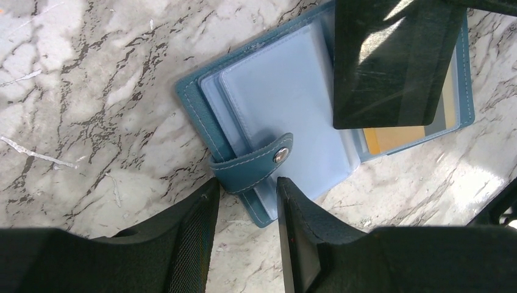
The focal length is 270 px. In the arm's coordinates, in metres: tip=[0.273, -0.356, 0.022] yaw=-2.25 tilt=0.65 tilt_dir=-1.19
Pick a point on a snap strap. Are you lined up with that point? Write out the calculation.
Snap strap: at (253, 166)
Where the gripper would land if lowered straight down: (248, 182)
Error right in the picture ~ -0.002 m
Error up in the picture ~ 0.015 m
Picture right, in the arm's axes = (cos(yaw), sin(yaw)) = (cos(-2.25), sin(-2.25)) = (-0.628, -0.778)
Picture up, in the arm's axes = (-sin(yaw), cos(yaw)) = (0.778, -0.628)
Move = error right * picture right + error up * picture up = -0.002 * (-0.628, -0.778) + 0.015 * (0.778, -0.628) = (0.013, -0.008) m
Target = tip + move = (0.273, -0.356) + (0.013, -0.008) = (0.286, -0.364) m
Length of the move = sqrt(0.013**2 + (-0.008)**2) = 0.015 m
Lined up (within 0.02 m)? 0.015 < 0.02, so yes
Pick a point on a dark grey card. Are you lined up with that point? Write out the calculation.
Dark grey card: at (390, 61)
Where the gripper would land if lowered straight down: (248, 182)
Error right in the picture ~ 0.070 m
Error up in the picture ~ 0.065 m
Picture right, in the arm's axes = (cos(yaw), sin(yaw)) = (cos(-2.25), sin(-2.25)) = (-0.628, -0.778)
Picture up, in the arm's axes = (-sin(yaw), cos(yaw)) = (0.778, -0.628)
Move = error right * picture right + error up * picture up = 0.070 * (-0.628, -0.778) + 0.065 * (0.778, -0.628) = (0.007, -0.095) m
Target = tip + move = (0.273, -0.356) + (0.007, -0.095) = (0.280, -0.451) m
Length of the move = sqrt(0.007**2 + (-0.095)**2) = 0.095 m
Lined up (within 0.02 m)? 0.095 >= 0.02, so no
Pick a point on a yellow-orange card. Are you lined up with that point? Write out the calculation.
Yellow-orange card: at (393, 138)
Where the gripper would land if lowered straight down: (248, 182)
Error right in the picture ~ 0.095 m
Error up in the picture ~ 0.020 m
Picture right, in the arm's axes = (cos(yaw), sin(yaw)) = (cos(-2.25), sin(-2.25)) = (-0.628, -0.778)
Picture up, in the arm's axes = (-sin(yaw), cos(yaw)) = (0.778, -0.628)
Move = error right * picture right + error up * picture up = 0.095 * (-0.628, -0.778) + 0.020 * (0.778, -0.628) = (-0.044, -0.086) m
Target = tip + move = (0.273, -0.356) + (-0.044, -0.086) = (0.229, -0.442) m
Length of the move = sqrt((-0.044)**2 + (-0.086)**2) = 0.097 m
Lined up (within 0.02 m)? 0.097 >= 0.02, so no
